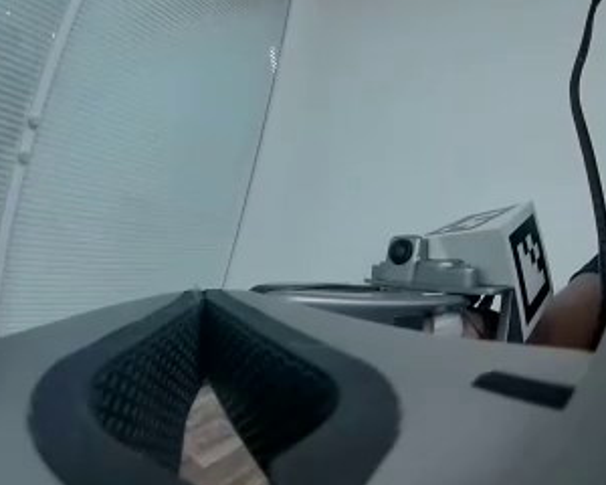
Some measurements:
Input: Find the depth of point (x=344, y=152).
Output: Maybe 1.81 metres.
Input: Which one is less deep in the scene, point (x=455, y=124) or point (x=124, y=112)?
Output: It looks like point (x=124, y=112) is nearer.
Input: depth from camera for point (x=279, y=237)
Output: Point (x=279, y=237) sits about 1.89 metres away.
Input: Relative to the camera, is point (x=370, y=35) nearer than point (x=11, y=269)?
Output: Nope.
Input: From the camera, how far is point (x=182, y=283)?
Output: Close to 1.49 metres.
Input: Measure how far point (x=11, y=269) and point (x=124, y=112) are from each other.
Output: My estimate is 0.69 metres.
